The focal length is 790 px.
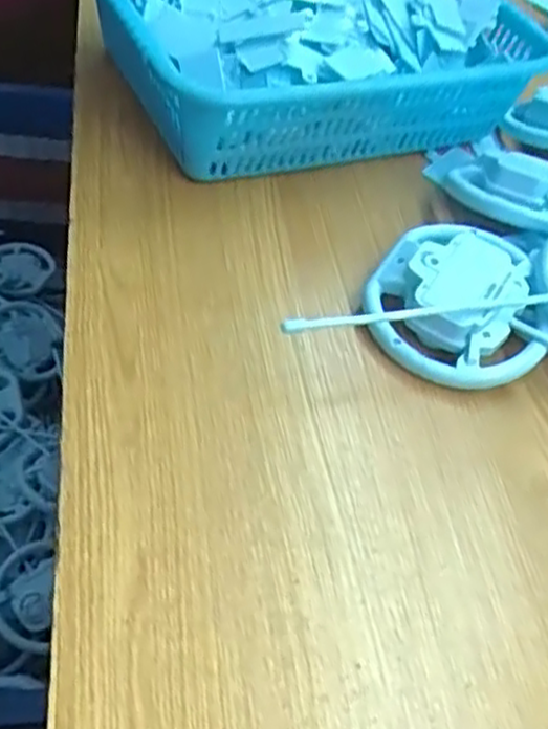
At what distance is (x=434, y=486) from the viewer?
38.0 centimetres

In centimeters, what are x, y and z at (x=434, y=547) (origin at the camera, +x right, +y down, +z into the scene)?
(7.1, 8.1, 35.7)

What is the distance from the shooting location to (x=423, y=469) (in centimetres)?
38.6

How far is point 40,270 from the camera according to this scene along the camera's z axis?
1.189m

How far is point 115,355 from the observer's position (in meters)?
0.392

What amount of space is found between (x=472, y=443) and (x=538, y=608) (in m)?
0.090

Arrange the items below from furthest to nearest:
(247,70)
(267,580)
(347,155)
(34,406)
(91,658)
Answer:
(34,406) → (347,155) → (247,70) → (267,580) → (91,658)

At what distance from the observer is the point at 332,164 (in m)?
0.543

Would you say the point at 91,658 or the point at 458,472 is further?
the point at 458,472

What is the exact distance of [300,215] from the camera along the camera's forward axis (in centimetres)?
51.0

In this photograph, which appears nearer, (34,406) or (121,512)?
(121,512)

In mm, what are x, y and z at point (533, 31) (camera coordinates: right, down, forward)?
(192, -246, 572)

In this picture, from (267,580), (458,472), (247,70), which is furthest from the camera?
(247,70)

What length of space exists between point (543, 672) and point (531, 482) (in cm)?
9.6

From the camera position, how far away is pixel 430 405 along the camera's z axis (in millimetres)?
423

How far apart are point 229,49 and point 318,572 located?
33.2 centimetres

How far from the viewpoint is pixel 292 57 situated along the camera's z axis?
1.632ft

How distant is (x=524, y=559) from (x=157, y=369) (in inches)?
7.61

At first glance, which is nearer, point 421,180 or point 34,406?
point 421,180

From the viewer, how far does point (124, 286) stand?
42.6cm

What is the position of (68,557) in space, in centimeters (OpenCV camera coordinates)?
(-8.2, 7.7, 32.1)

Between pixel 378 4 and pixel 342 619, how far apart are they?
1.443 ft

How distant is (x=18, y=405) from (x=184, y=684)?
63.4 cm
